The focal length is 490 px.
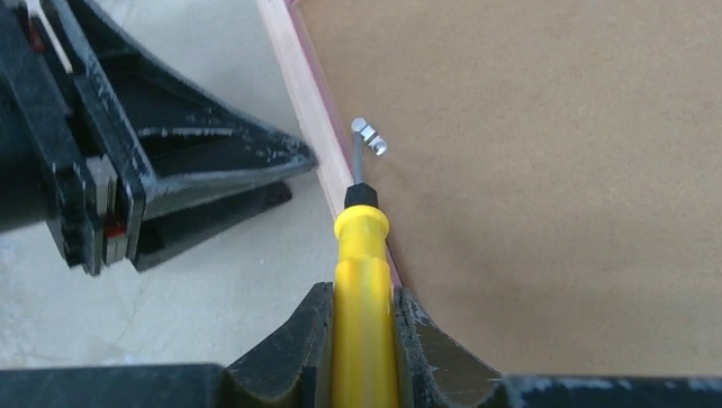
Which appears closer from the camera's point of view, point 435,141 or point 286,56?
point 435,141

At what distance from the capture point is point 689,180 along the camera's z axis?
0.589 ft

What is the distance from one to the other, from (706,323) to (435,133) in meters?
0.130

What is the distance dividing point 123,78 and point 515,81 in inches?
6.43

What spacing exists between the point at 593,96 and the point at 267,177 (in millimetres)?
140

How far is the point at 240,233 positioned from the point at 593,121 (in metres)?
0.180

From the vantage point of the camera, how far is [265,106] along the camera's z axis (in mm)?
273

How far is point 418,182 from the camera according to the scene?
0.226 m

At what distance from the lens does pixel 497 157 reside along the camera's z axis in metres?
0.212

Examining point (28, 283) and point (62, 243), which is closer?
point (62, 243)

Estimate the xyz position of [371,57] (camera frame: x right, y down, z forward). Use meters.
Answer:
(0.006, -0.074, 0.250)

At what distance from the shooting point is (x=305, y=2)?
0.276 m

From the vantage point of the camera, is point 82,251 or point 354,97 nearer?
point 82,251

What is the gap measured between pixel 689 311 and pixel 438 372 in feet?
0.462

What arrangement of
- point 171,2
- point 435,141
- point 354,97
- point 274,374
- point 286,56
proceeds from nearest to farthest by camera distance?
point 274,374, point 435,141, point 354,97, point 286,56, point 171,2

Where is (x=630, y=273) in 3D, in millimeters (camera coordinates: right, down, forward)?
(103, 27, 182)

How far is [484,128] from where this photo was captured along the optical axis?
8.56 inches

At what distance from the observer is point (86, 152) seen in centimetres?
17.5

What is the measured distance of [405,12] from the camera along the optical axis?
0.810 feet

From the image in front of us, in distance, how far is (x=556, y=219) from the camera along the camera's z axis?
197mm

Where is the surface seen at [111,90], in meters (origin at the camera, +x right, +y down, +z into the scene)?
(-0.086, -0.039, 0.171)

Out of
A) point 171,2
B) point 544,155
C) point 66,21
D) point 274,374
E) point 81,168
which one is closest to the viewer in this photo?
point 274,374
